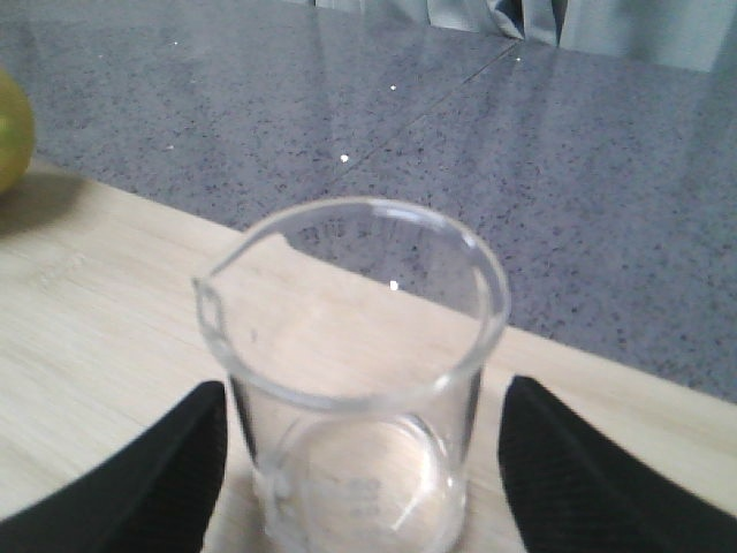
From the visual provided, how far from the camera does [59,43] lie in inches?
17.55

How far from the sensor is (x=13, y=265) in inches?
7.51

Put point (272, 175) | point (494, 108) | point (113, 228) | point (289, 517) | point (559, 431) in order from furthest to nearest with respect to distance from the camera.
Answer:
point (494, 108)
point (272, 175)
point (113, 228)
point (289, 517)
point (559, 431)

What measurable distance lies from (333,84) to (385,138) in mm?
87

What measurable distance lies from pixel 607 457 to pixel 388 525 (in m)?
0.055

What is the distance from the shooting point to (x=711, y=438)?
13.5 cm

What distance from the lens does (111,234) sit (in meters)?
0.205

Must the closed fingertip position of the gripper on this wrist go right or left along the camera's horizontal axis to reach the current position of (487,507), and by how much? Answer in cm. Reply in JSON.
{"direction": "right", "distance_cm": 2.4}

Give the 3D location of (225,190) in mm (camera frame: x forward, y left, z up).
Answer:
(265, 69, 35)

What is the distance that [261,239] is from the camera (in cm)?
13.6

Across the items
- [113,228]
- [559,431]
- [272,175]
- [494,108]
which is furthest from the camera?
[494,108]

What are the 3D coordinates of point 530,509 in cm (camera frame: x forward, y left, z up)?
(10.0, -2.8, -4.3)

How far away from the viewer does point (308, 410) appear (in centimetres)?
9.0

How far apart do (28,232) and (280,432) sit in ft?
0.474

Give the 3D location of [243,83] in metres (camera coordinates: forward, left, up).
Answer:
(0.376, 0.086, 0.120)

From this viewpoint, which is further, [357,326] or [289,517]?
[357,326]

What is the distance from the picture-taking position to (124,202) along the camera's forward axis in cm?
22.2

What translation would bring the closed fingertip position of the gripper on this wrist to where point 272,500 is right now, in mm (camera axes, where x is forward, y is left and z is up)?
(7, 23, -20)

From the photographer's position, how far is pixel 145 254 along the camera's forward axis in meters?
0.195

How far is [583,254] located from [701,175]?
0.098 metres

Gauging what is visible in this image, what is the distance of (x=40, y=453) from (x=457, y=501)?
97mm

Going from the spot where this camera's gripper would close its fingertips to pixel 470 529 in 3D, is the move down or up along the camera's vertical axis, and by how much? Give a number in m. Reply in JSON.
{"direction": "down", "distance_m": 0.024}

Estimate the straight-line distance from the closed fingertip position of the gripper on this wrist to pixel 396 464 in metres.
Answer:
0.020

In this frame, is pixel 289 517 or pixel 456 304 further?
pixel 456 304

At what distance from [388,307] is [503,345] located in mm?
36

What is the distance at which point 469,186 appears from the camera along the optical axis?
26.9 cm

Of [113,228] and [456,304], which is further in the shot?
[113,228]
